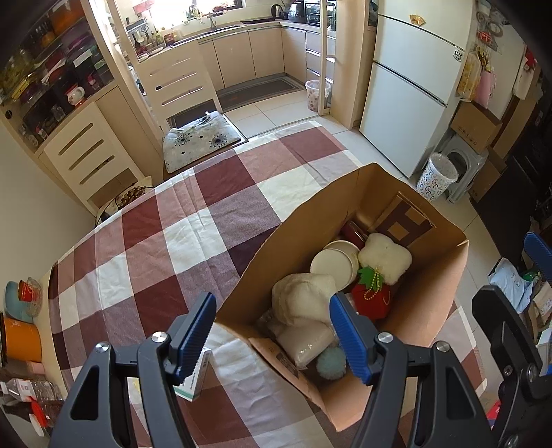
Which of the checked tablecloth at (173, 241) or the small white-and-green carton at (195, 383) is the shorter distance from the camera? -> small white-and-green carton
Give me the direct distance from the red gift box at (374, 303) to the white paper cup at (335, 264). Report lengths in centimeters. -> 8.1
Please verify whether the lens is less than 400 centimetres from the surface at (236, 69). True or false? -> True
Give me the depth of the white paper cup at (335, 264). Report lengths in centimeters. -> 24.3
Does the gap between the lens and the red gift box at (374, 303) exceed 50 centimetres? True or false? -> False
